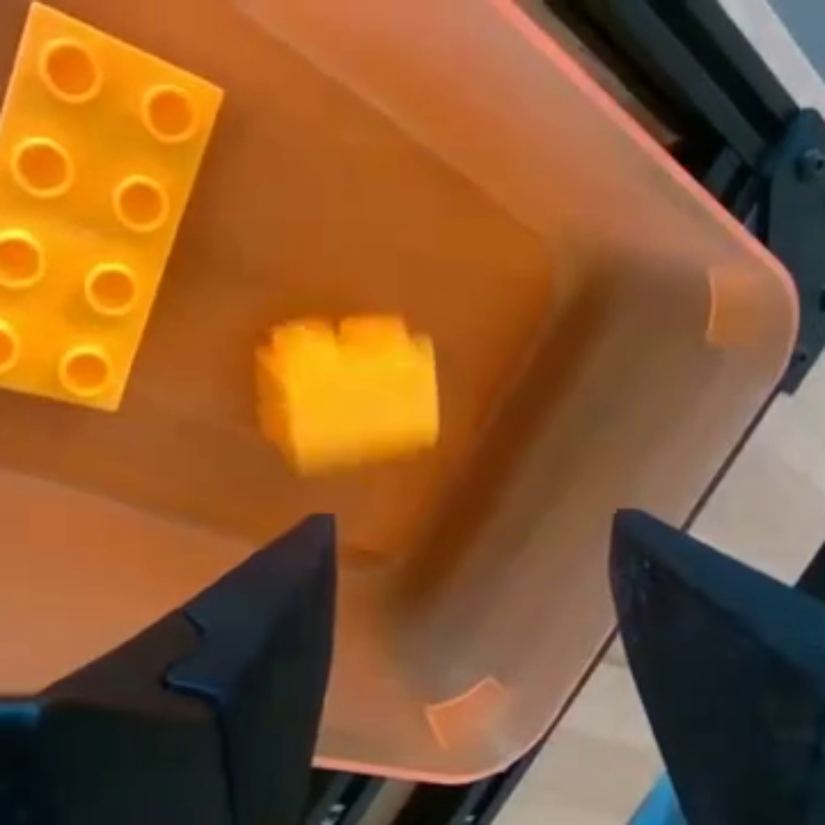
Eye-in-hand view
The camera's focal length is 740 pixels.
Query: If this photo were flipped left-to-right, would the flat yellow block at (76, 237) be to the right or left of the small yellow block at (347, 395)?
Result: right
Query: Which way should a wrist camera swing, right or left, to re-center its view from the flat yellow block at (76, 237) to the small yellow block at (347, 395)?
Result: right
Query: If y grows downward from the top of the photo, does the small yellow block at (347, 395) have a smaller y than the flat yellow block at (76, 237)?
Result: no
